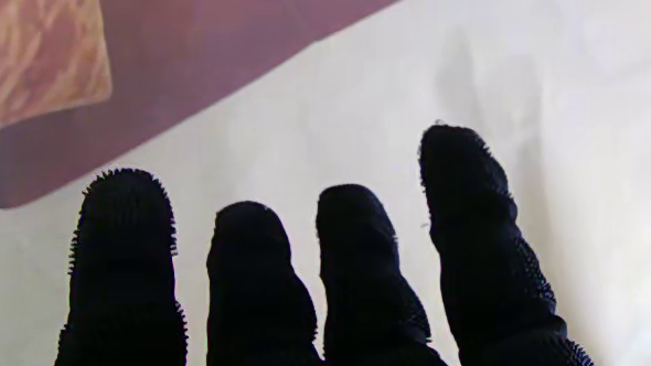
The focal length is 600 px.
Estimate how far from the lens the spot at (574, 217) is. approximately 36.2 inches
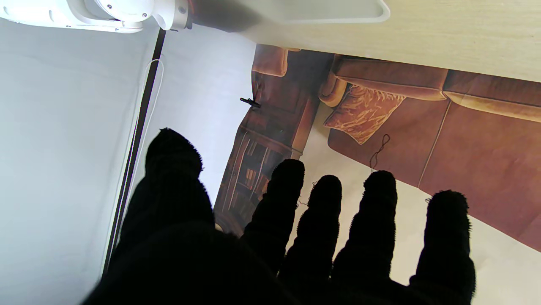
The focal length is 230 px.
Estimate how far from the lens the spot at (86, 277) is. approximately 36.3 inches
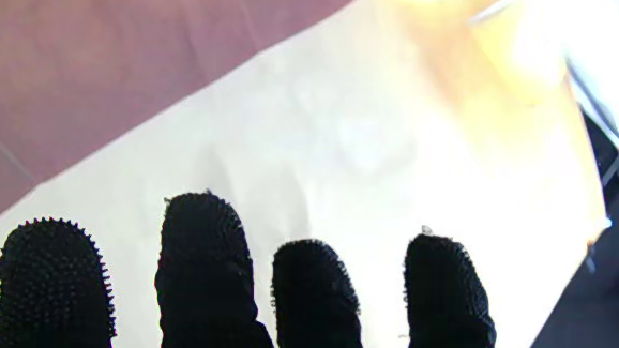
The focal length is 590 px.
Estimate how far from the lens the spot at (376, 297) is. approximately 38.2 inches
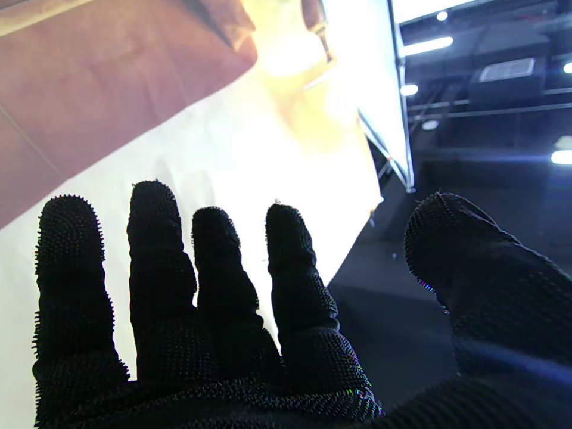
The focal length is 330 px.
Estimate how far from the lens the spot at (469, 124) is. approximately 150.4 inches
